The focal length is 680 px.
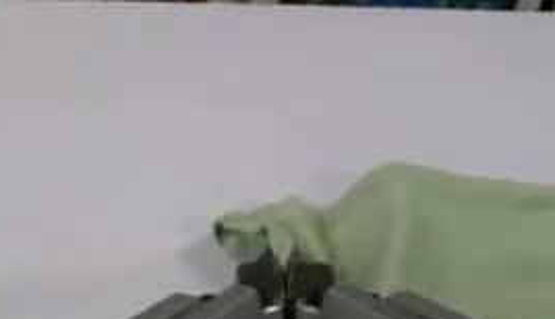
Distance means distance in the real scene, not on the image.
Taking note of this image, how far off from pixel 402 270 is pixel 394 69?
0.408 feet

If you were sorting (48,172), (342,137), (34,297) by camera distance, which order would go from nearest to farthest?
(34,297) < (48,172) < (342,137)

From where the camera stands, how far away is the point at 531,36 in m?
0.409

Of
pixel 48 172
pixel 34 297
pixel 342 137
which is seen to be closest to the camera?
pixel 34 297

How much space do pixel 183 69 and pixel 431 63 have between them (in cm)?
13.4

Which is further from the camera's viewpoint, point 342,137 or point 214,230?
point 342,137

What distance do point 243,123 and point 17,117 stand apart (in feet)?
0.319

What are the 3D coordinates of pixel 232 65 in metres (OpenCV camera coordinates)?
(-0.023, -0.048, 0.339)

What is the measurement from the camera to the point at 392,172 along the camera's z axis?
0.285m

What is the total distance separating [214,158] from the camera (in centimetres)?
28.2

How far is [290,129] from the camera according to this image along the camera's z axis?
0.998 ft

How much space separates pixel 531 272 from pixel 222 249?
0.118 metres

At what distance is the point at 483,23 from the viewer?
0.415 meters

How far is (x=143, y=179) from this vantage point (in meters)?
0.266

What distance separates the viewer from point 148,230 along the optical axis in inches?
9.69

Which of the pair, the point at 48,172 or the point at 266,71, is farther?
the point at 266,71

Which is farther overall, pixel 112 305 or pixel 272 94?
pixel 272 94

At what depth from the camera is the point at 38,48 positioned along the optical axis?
327 mm

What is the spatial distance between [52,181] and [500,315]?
180mm

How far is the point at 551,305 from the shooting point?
0.871ft

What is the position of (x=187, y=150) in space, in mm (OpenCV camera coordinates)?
(-38, -4, 284)

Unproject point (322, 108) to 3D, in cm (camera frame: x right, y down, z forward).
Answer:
(2.0, -2.4, 31.9)

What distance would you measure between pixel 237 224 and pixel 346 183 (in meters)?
0.056
